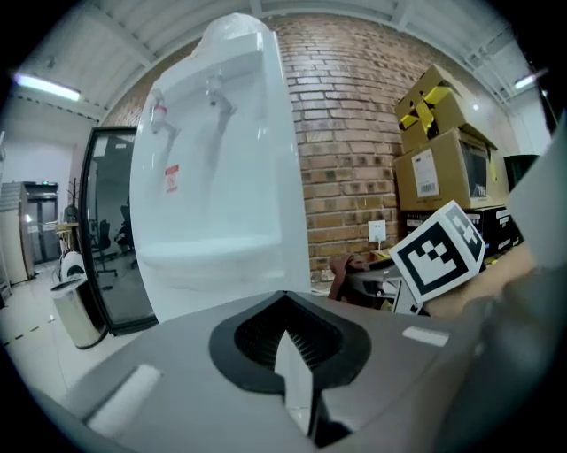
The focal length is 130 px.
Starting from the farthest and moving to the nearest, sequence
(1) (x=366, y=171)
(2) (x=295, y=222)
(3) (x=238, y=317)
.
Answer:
(1) (x=366, y=171) → (2) (x=295, y=222) → (3) (x=238, y=317)

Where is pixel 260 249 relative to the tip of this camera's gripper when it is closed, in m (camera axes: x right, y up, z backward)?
(-0.032, 0.028, -0.030)

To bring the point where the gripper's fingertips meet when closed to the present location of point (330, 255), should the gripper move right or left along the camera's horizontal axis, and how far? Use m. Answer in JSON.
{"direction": "right", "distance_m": 0.200}

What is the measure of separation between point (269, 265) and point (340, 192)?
49.7 centimetres

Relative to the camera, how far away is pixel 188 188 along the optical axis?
0.571 feet

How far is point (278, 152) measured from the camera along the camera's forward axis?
13.1 centimetres

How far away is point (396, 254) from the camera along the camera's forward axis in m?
0.110

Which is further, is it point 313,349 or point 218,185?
point 218,185

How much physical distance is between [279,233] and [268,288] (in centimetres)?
6.4

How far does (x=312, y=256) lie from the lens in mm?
559

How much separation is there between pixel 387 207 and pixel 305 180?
1.278ft

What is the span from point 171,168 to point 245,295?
23.0 cm

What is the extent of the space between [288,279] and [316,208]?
0.445 meters

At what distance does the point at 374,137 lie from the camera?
47.8cm

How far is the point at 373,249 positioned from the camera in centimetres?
52.1

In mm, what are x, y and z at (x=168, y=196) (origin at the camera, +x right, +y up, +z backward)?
(-187, 48, -179)

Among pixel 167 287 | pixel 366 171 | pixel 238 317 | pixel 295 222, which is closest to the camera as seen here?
pixel 238 317

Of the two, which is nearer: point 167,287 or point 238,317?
point 238,317

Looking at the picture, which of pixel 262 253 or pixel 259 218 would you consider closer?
pixel 262 253

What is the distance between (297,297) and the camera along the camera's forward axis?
95 millimetres

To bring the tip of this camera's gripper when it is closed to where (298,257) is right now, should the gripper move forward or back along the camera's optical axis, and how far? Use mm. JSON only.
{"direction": "forward", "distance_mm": 26}

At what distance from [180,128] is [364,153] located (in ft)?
2.125

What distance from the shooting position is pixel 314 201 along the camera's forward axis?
54.0cm

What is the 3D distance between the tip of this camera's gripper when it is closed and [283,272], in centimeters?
2.9

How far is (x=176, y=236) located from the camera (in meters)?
0.181

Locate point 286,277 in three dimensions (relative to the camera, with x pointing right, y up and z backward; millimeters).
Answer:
(4, -56, -138)

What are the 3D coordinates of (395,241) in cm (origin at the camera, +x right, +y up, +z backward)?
(52.0, -7.5, -50.6)
